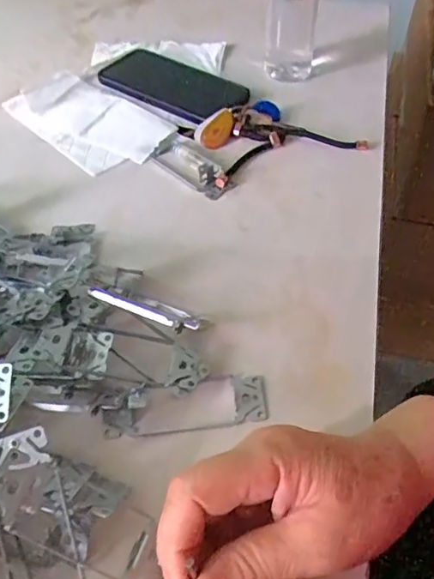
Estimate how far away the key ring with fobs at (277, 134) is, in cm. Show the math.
Edges: (215, 186), (370, 144)
True span ≈ 16.4 cm
Span in pixels = √((370 − 215)² + (186 − 144)²) = 161 px
Focal length ≈ 510 px
Depth = focal length × true span ÷ span in pixels = 510 × 16.4 ÷ 161 = 52.0 cm
